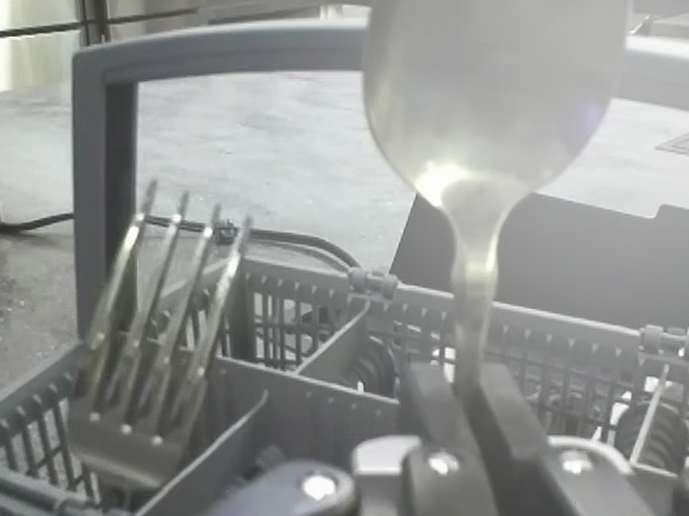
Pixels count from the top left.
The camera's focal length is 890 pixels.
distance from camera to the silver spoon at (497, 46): 142 mm.
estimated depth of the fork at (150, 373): 266 mm.
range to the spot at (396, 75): 148 mm.
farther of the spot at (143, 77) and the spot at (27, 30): The spot at (27, 30).
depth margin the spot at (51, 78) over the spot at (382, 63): 2479 mm.
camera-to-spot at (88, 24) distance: 2671 mm.
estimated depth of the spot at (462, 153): 149 mm.
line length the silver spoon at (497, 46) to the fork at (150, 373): 163 mm.
